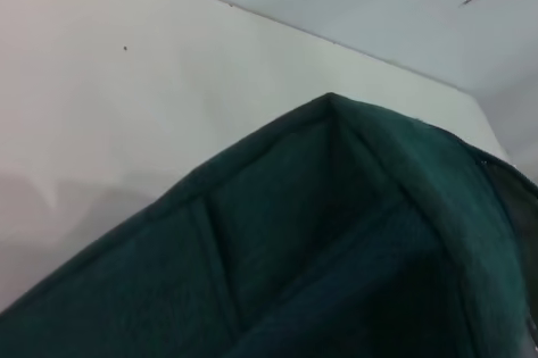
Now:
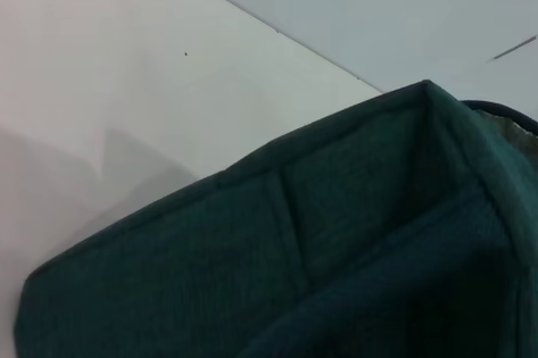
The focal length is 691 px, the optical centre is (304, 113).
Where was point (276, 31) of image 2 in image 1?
[230, 4]
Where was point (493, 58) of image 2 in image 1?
[463, 3]
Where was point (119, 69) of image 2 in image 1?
[49, 77]
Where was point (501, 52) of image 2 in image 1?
out of view
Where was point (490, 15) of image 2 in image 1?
out of view
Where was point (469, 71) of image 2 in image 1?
[440, 18]
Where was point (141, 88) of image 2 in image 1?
[75, 92]
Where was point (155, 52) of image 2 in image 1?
[89, 51]
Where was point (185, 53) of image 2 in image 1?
[125, 47]
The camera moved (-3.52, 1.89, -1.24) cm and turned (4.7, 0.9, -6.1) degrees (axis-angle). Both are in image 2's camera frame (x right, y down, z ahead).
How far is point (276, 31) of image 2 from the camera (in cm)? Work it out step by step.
Match in image 1: (230, 4)
Lens distortion: small
Corrected for the turn = (230, 4) rotated by (-4.7, -0.9, 6.1) degrees = (229, 54)
Disparity in x = 229 - 276 = -47 px
Pixels from centre = 229 - 304 = -75 px
Depth = (focal length * move right - pixels from centre * move ahead) / disparity = (691 * (-3.52) - (-75) * (-1.24)) / (-47) = (-2432.32 - 93) / (-47) = -2525.32 / (-47) = 53.7 cm
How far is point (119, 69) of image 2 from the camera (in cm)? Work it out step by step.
Match in image 1: (49, 77)
Lens distortion: small
Corrected for the turn = (49, 77) rotated by (-4.7, -0.9, 6.1) degrees = (40, 106)
Disparity in x = 40 - 119 = -79 px
Pixels from centre = 40 - 304 = -264 px
Depth = (focal length * move right - pixels from centre * move ahead) / disparity = (691 * (-3.52) - (-264) * (-1.24)) / (-79) = (-2432.32 - 327.36) / (-79) = -2759.68 / (-79) = 34.9 cm
